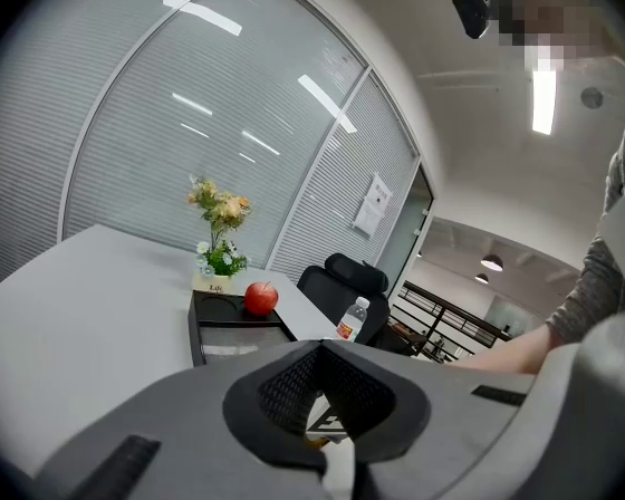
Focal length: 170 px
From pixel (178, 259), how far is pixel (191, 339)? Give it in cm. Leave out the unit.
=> 45.8
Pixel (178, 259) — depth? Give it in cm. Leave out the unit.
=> 59.5
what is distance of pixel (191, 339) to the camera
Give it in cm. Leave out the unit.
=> 28.3
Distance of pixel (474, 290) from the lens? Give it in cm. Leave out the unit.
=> 351.6
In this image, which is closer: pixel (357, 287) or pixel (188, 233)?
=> pixel (188, 233)
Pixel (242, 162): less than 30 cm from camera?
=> No
